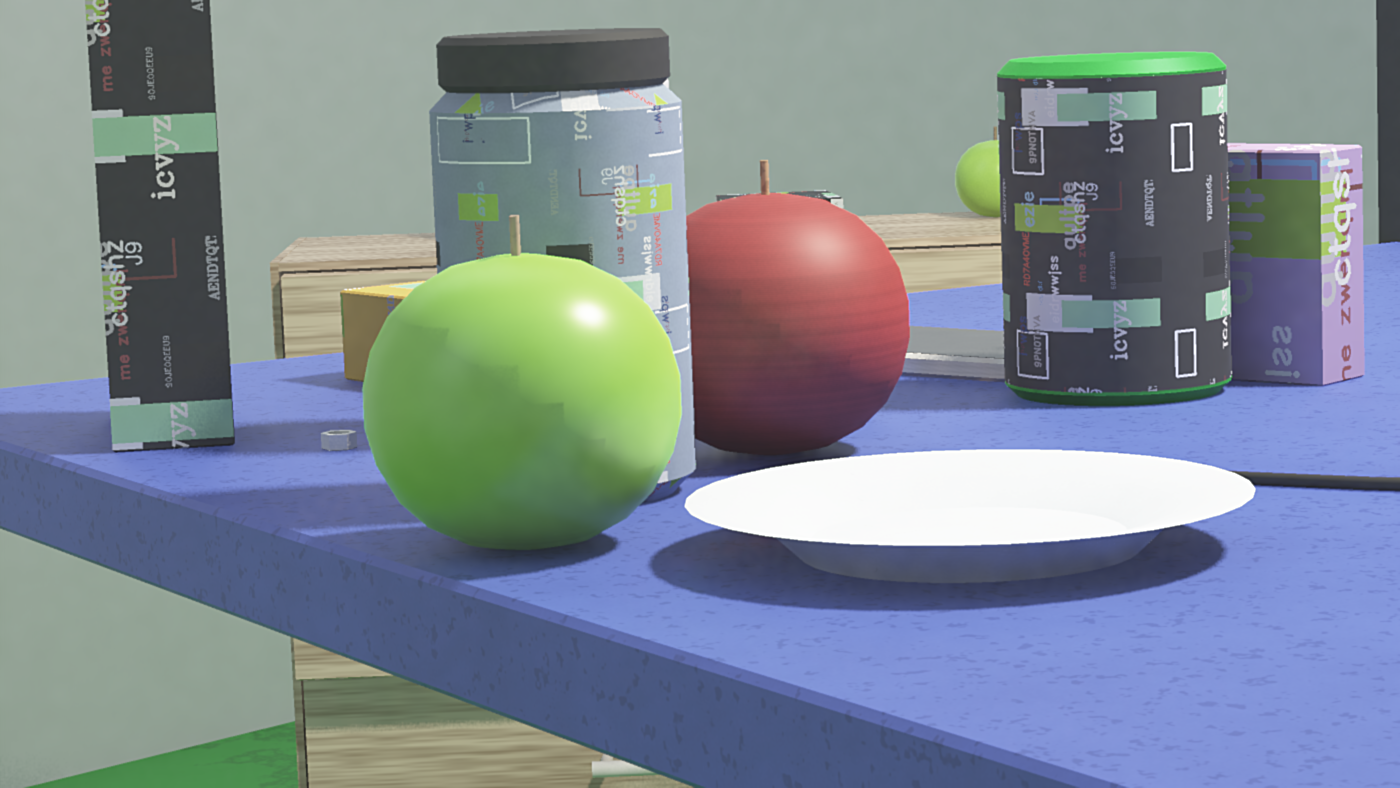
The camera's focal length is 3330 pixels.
Before I do anything, I need to know how wide the can at pixel column 1115, row 227 is.

Approximately 7cm.

What's the range from the camera to the can at pixel column 1115, row 227?

Approximately 105cm.

Measure how far the nut at pixel column 339, row 440 and the can at pixel column 1115, row 227 are from each other.

Approximately 25cm.

How much does the can at pixel column 1115, row 227 measure along its longest side?

Approximately 11cm.

please estimate depth for the plate

Approximately 86cm.

